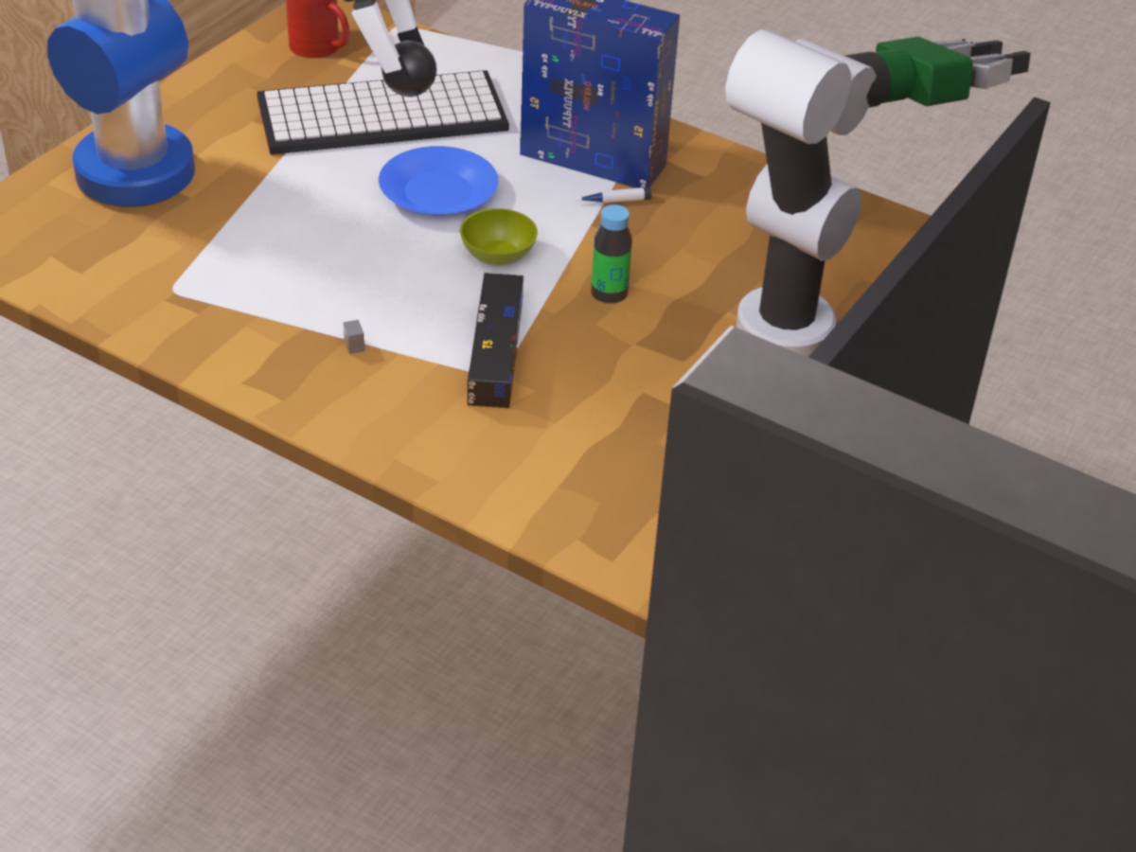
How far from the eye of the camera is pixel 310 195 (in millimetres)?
2196

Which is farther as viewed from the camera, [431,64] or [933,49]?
[933,49]

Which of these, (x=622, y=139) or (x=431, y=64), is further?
(x=622, y=139)

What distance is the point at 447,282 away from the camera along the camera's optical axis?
2.081 m

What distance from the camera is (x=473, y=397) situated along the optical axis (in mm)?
1917

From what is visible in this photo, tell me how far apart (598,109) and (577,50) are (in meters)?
0.077

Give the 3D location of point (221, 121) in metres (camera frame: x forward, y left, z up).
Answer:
(2.307, 0.435, 0.382)

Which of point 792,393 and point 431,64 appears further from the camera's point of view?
point 431,64

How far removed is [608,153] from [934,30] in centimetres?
201.4

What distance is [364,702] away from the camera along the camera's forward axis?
255.6 centimetres

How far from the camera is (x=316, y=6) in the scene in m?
2.379

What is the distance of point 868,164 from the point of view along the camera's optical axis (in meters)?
3.611

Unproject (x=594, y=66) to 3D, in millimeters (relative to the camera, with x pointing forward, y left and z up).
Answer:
(2152, -31, 421)

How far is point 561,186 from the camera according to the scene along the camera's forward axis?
7.326 feet

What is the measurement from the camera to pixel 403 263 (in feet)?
6.903

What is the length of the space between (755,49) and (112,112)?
2.599 ft

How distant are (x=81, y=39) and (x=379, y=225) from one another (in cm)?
39.1
